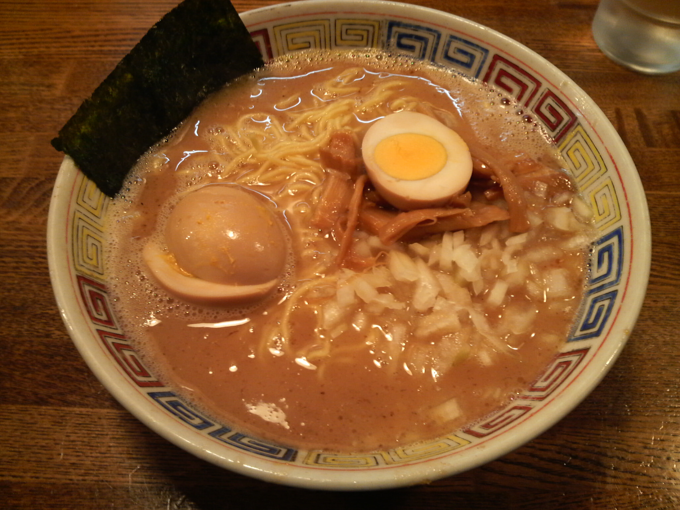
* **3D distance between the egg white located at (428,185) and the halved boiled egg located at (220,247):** 3.0 in.
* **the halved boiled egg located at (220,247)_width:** 1.6 in.
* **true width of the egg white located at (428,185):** 1.6 in.
